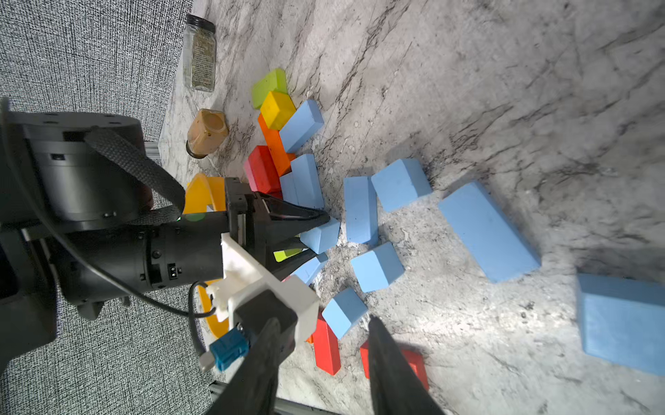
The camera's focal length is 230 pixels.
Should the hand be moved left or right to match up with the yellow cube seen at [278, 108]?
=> left
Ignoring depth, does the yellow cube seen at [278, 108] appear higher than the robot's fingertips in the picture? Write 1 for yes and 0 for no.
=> 1
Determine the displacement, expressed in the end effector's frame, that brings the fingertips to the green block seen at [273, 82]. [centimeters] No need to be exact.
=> 7 to the left / 8 up / 26 forward
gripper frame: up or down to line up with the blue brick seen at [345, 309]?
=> down
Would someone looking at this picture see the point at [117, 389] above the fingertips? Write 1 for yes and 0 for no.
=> 0
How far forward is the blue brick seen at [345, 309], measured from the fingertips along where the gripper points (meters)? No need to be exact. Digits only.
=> 0.10
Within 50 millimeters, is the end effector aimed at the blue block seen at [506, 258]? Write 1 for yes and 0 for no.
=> 0
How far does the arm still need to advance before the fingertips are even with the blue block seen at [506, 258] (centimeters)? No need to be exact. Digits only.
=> 5
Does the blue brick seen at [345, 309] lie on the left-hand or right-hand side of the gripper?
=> right
